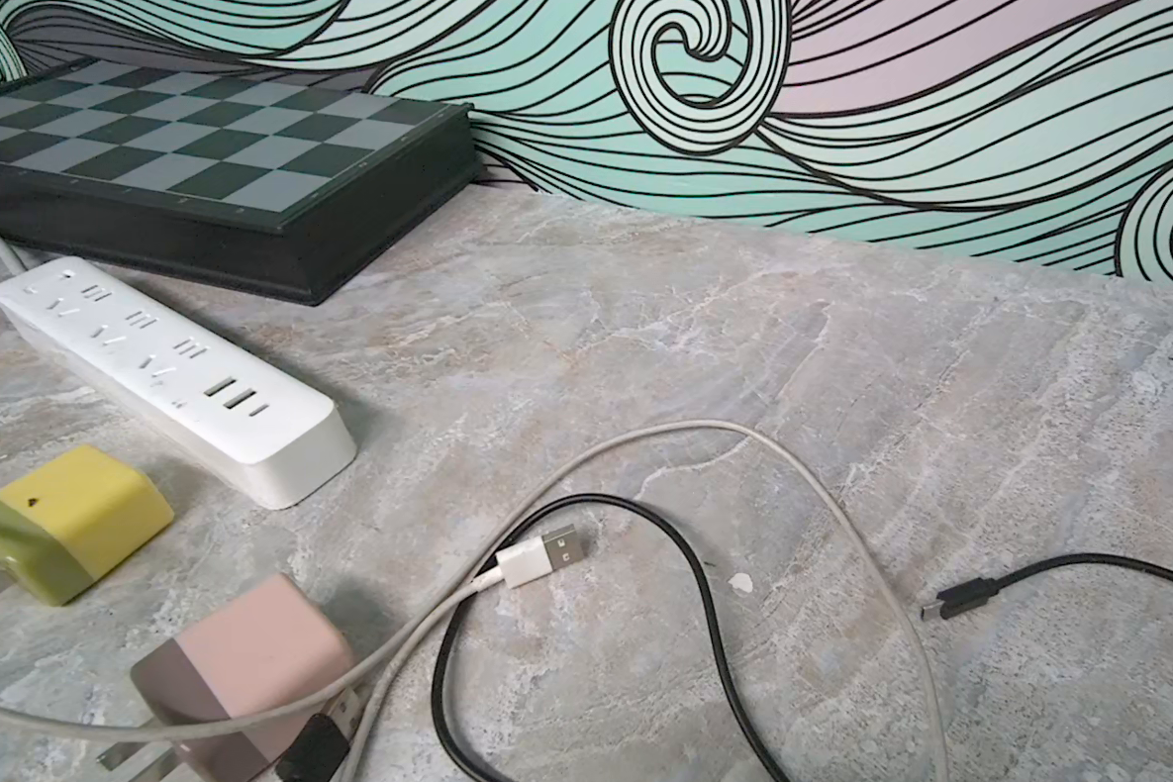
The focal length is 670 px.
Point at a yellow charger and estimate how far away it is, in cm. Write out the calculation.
Position in the image: (52, 531)
Edges: (14, 481), (76, 596)
Size in pixels = sqrt((76 - 14)^2 + (596 - 481)^2) = 131 px
Real size: about 4.6 cm
Depth = focal length * real size / size in pixels = 670 * 4.6 / 131 = 23.5 cm
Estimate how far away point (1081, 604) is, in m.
0.230
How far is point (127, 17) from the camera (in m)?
0.509
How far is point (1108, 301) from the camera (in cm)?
35.6
